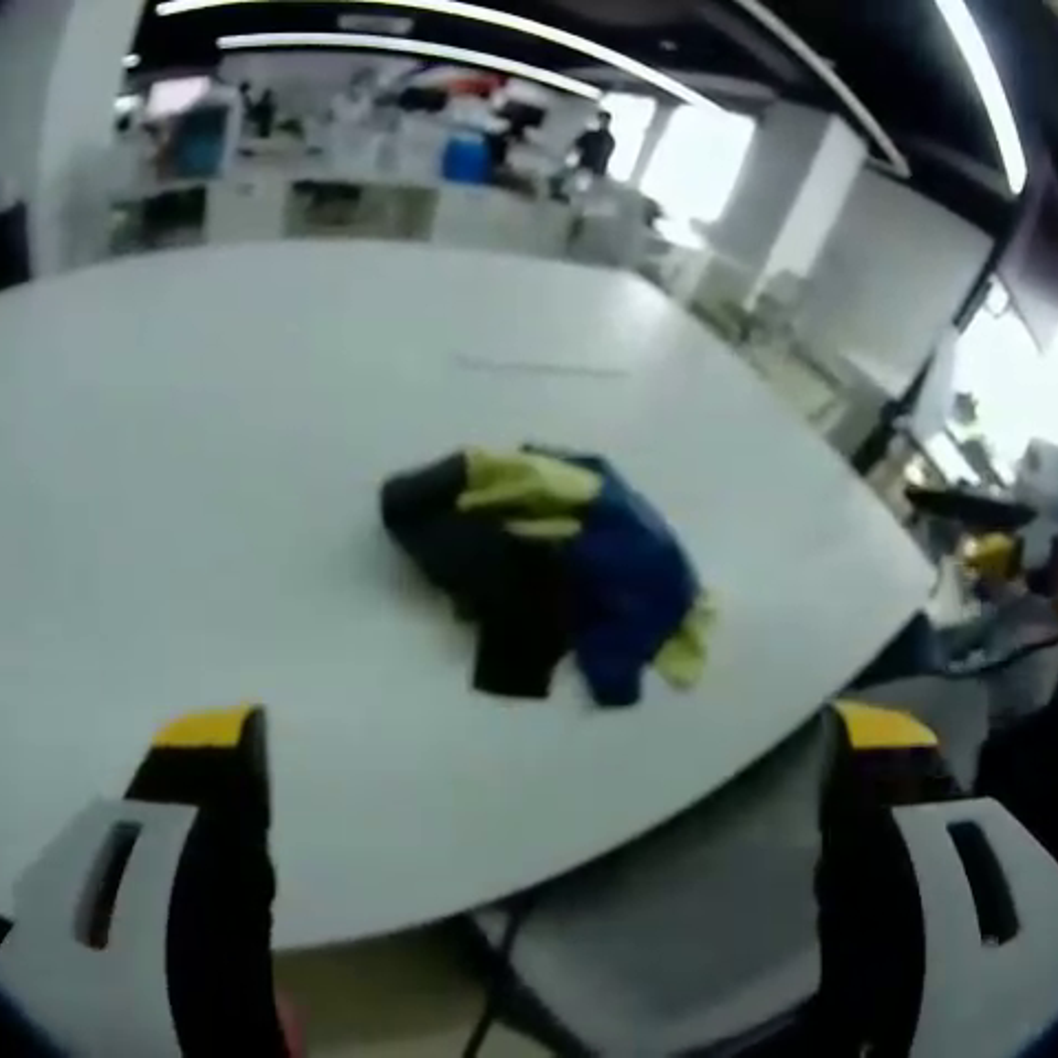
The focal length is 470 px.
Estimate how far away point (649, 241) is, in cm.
235.5
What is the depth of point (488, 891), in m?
0.217
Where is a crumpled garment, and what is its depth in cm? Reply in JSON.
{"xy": [545, 569], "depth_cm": 35.6}
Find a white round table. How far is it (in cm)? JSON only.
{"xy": [148, 441], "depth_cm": 35.7}
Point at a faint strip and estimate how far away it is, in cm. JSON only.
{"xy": [545, 364], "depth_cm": 68.9}
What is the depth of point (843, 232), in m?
3.378
